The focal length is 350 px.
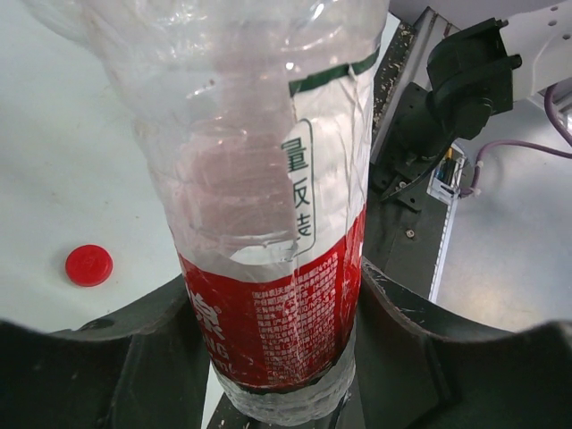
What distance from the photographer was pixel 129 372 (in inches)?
2.39

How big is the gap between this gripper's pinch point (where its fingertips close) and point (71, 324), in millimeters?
198

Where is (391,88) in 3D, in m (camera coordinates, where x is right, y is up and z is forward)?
(0.147, 0.186, 0.500)

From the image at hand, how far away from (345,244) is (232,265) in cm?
2.8

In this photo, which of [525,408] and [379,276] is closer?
[525,408]

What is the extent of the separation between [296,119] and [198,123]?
0.056 ft

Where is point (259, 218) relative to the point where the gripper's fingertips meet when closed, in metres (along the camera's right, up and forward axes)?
(-0.004, 0.017, -0.080)

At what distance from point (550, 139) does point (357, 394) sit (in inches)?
21.23

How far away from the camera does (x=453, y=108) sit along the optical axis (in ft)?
1.110

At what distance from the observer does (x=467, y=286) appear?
39.2 centimetres

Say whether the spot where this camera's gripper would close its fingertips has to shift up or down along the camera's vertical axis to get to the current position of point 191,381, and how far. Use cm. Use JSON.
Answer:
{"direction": "down", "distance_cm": 2.8}

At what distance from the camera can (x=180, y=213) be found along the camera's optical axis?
0.071 metres

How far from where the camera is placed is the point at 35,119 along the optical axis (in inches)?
11.88

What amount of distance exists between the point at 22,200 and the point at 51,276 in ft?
0.222

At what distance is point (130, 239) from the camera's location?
291mm

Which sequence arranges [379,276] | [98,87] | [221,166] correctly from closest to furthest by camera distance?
[221,166]
[379,276]
[98,87]

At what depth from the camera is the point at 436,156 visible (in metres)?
0.415

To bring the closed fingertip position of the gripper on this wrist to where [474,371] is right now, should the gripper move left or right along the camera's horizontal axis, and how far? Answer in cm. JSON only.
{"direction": "right", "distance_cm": 2.8}

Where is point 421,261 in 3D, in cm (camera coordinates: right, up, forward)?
(14.5, -4.8, 38.1)

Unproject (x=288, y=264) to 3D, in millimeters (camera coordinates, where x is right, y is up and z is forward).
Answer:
(0, -10, 75)

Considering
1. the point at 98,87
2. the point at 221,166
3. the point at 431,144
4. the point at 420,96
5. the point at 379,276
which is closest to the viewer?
the point at 221,166

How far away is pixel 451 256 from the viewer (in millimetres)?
401

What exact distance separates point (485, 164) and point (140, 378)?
53.2cm

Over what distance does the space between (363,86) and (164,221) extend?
0.269 m

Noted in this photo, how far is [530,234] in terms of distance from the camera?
1.525 feet

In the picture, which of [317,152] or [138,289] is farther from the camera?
[138,289]

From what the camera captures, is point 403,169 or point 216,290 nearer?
point 216,290
